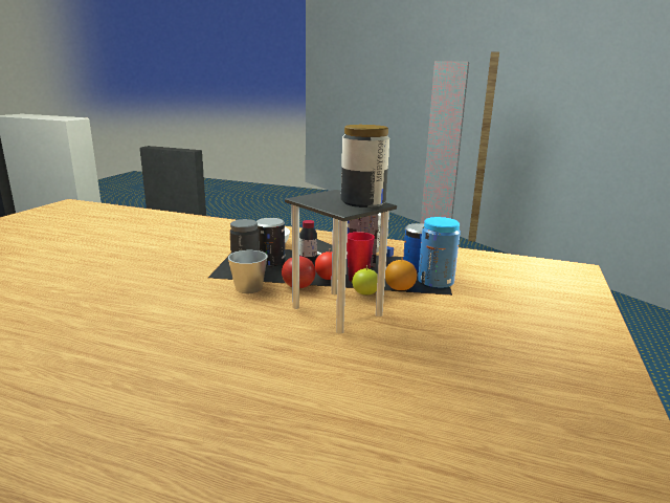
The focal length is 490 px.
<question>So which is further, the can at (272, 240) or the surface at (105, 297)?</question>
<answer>Farther: the can at (272, 240)</answer>
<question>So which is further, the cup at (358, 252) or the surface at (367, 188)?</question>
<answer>Farther: the cup at (358, 252)</answer>
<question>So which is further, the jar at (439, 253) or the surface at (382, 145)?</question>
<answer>Farther: the jar at (439, 253)</answer>
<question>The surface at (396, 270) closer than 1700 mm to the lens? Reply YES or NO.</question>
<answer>YES</answer>
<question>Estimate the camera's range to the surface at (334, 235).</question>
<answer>1060 mm from the camera.</answer>
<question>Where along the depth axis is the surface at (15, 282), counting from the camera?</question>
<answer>About 1130 mm from the camera.</answer>
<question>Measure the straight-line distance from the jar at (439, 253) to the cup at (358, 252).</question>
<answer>Estimated: 182 mm.</answer>
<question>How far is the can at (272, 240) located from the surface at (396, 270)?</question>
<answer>Looks like 327 mm.</answer>
